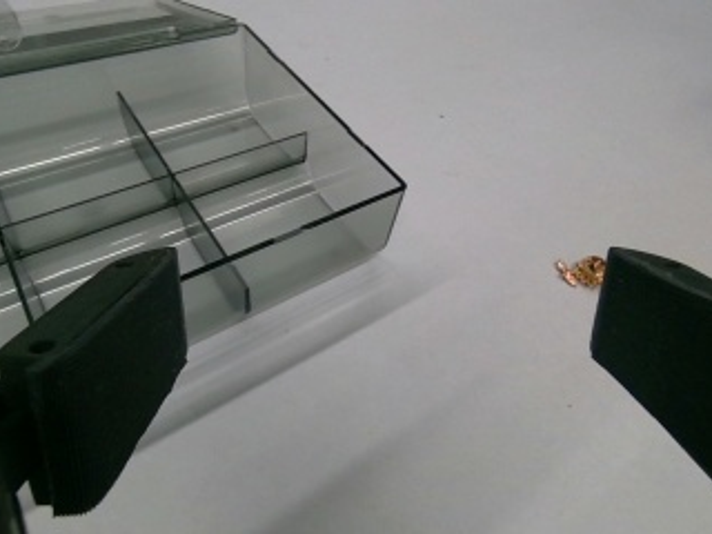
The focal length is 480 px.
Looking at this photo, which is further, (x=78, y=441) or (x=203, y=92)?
(x=203, y=92)

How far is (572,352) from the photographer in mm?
189

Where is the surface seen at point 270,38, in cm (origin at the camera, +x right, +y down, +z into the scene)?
(-5.3, -14.1, 29.7)

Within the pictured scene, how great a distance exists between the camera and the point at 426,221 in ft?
0.724

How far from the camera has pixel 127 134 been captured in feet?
0.736

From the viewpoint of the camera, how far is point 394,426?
0.529 feet

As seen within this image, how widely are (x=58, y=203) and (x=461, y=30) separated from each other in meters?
0.280

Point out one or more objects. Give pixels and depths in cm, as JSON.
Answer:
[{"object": "box", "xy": [110, 190], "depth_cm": 20.8}]

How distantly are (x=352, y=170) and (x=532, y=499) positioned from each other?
132mm

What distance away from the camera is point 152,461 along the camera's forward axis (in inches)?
5.67

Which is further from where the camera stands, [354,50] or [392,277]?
[354,50]

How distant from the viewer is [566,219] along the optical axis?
23.6cm

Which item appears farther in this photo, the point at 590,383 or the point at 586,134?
the point at 586,134

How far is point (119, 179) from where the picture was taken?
21.0 centimetres

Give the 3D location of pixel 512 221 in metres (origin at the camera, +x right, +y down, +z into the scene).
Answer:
(0.075, -0.022, 0.229)

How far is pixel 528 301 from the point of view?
0.201 meters

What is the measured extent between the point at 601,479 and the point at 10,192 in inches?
9.79

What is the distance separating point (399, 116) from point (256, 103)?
3.07 inches
